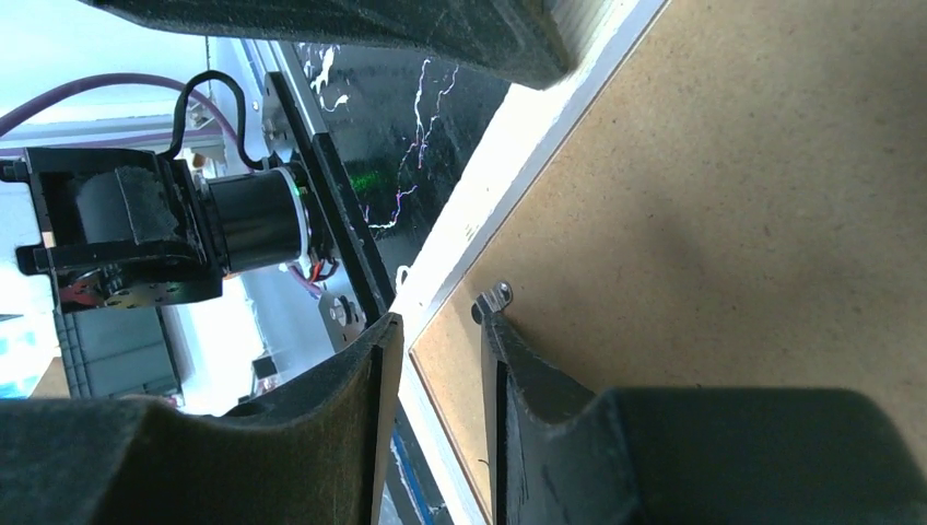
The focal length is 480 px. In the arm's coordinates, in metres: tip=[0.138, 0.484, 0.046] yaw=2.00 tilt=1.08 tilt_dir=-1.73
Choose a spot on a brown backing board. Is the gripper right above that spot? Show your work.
Brown backing board: pixel (706, 251)
Spot straight below the gripper: (482, 310)
Gap right in the image ≈ 0.072 m
Gap up in the image ≈ 0.041 m
Image right, in the arm's axes = (cos(yaw), sin(yaw)) = (cos(2.00), sin(2.00)) = (-0.416, 0.909)
Image up, in the arm's axes = (-sin(yaw), cos(yaw)) = (-0.909, -0.416)
Move = gap right * image right + gap up * image up = 0.072 * (-0.416, 0.909) + 0.041 * (-0.909, -0.416) = (-0.067, 0.048) m
New position = tip + move = (0.138, 0.484) + (-0.067, 0.048) = (0.071, 0.532) m
Distance to move = sqrt((-0.067)^2 + 0.048^2) = 0.082 m
Lined up (within 0.02 m)? 0.082 >= 0.02, so no
